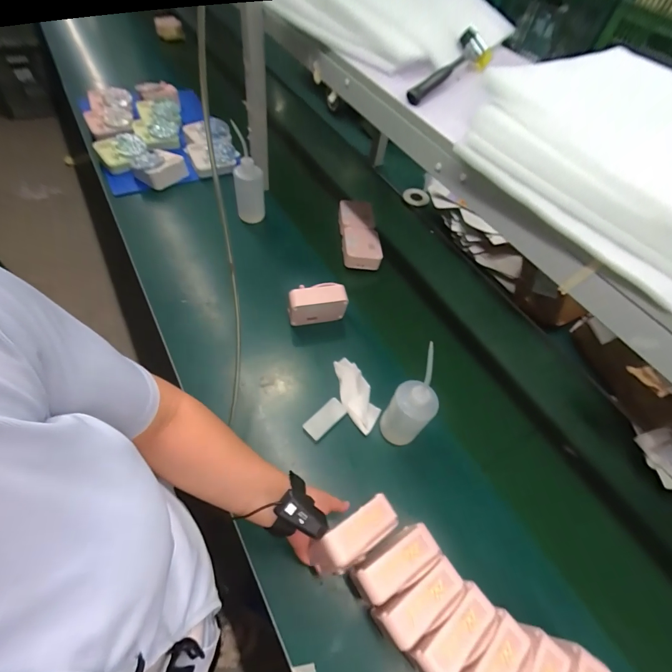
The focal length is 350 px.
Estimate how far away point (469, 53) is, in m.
0.548
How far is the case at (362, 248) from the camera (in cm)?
97.4
